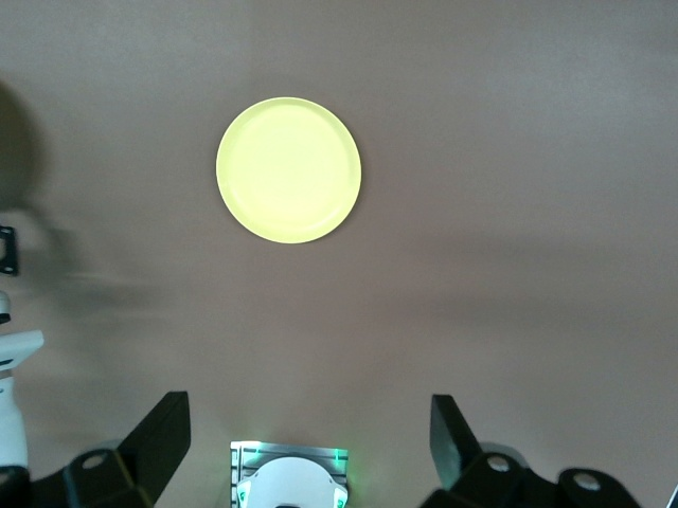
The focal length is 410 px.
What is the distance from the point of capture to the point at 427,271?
0.581m

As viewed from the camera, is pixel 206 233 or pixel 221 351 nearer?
pixel 206 233

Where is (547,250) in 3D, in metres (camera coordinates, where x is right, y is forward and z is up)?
(0.287, 0.570, 0.008)

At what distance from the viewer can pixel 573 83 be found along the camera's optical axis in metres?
0.504

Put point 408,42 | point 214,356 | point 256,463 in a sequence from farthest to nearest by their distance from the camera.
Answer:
point 256,463 > point 214,356 > point 408,42

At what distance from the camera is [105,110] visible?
1.696 feet

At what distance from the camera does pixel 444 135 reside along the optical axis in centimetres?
52.5

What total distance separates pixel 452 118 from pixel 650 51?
24.6cm

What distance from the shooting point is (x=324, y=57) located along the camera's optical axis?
0.498 metres

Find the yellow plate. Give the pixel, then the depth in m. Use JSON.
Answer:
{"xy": [288, 169], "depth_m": 0.535}

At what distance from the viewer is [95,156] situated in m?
0.534

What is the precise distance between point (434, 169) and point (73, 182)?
0.482 metres

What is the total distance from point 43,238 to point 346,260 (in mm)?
426

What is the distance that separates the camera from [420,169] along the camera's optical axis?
538mm

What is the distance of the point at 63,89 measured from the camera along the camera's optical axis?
1.672 ft

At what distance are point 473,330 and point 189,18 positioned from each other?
56.1 cm

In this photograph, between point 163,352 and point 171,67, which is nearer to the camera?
point 171,67

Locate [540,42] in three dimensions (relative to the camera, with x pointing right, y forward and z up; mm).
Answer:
(241, 491, 258)
